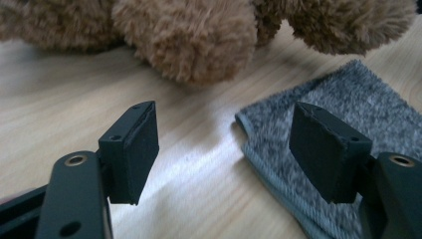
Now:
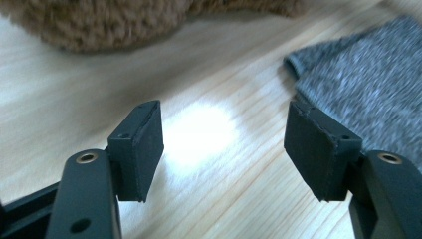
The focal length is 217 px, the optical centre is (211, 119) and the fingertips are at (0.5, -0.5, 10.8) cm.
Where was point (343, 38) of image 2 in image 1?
[297, 87]
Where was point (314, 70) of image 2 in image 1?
[260, 131]
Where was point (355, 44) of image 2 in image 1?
[305, 96]
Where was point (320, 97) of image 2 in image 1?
[266, 161]
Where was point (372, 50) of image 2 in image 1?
[324, 99]
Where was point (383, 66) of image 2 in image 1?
[337, 114]
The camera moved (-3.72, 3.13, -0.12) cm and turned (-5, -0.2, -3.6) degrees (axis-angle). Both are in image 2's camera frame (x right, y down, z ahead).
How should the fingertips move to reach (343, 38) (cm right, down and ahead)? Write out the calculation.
Match in image 1: (297, 87)
Lens distortion: small
Without the rotation = (297, 87) rotated by (5, 0.2, 3.6) degrees = (302, 73)
Shift in x = 302 − 343 = -41 px
Pixels from centre = 302 − 211 = 91 px
Depth = (focal length × move right − pixels from centre × move ahead) ÷ shift = (217 × (-3.72) − 91 × (-0.12)) ÷ (-41) = (-807.24 − (-10.92)) ÷ (-41) = -796.32 ÷ (-41) = 19.4 cm
Right of the camera ≈ 12.0 cm
Down from the camera ≈ -7.4 cm
From the fingertips = (right, down, depth) − fingertips = (12.0, -7.4, 19.4) − (0.5, -0.5, 10.8) = (11.5, -6.9, 8.6) cm
Between the fingers? no
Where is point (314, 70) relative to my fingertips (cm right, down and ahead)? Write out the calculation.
Match in image 1: (260, 131)
Lens distortion: small
Without the rotation = (260, 131) rotated by (5, 0.2, 3.6) degrees = (260, 115)
Shift in x = 260 − 314 = -54 px
Pixels from centre = 260 − 211 = 49 px
Depth = (focal length × move right − pixels from centre × move ahead) ÷ shift = (217 × (-3.72) − 49 × (-0.12)) ÷ (-54) = (-807.24 − (-5.88)) ÷ (-54) = -801.36 ÷ (-54) = 14.8 cm
Right of the camera = (x − centre x) × depth ÷ focal length = (314 − 211) × 14.8 ÷ 217 = 7.0 cm
Down from the camera = (y − centre y) × depth ÷ focal length = (70 − 119) × 14.8 ÷ 217 = -3.3 cm
From the fingertips = (right, down, depth) − fingertips = (7.0, -3.3, 14.8) − (0.5, -0.5, 10.8) = (6.5, -2.8, 4.0) cm
Between the fingers? no
